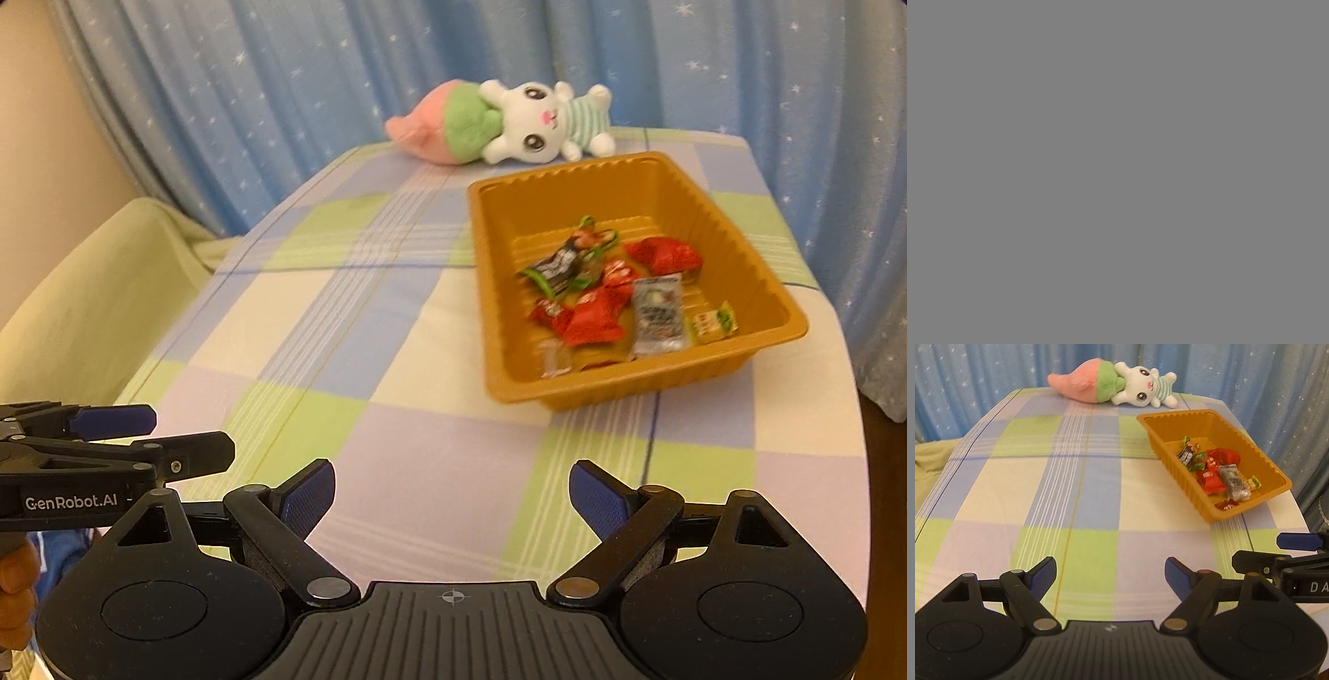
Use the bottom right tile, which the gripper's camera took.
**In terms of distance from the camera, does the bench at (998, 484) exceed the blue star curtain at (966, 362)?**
nope

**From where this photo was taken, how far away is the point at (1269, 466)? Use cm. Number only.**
35.8

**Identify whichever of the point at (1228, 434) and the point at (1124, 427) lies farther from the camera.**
point at (1124, 427)

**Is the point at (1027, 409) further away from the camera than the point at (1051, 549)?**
yep

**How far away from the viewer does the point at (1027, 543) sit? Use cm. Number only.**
30.5

